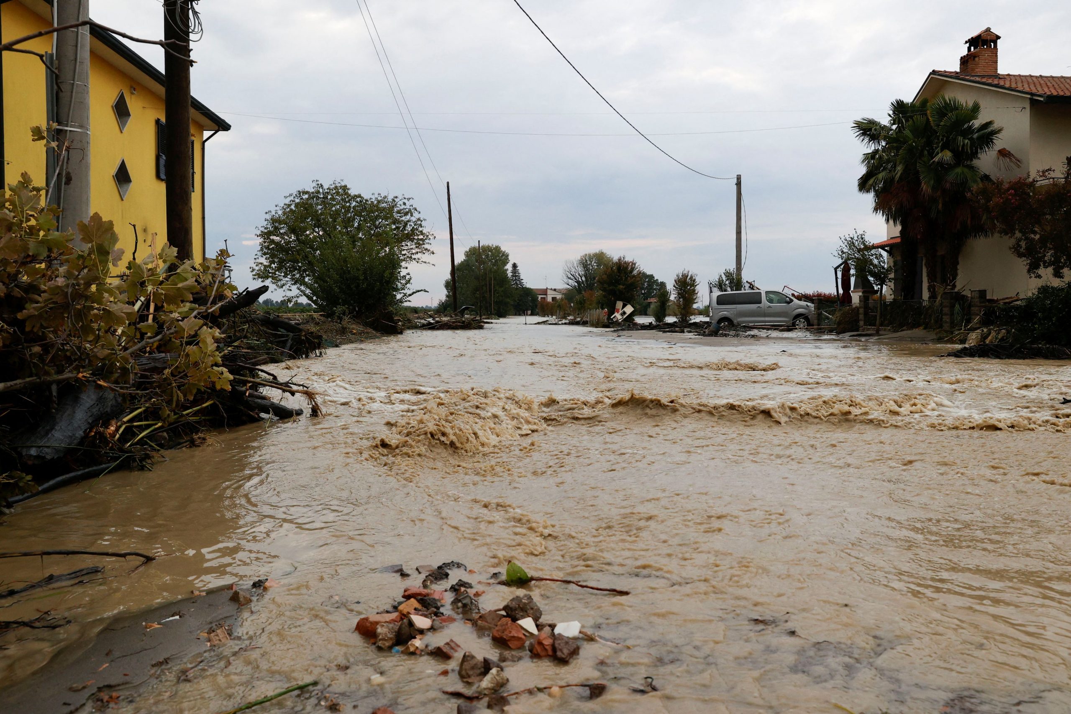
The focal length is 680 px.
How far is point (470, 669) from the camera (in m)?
1.97
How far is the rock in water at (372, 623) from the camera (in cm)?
225.0
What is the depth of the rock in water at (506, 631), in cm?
218.2
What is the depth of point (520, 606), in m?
2.35
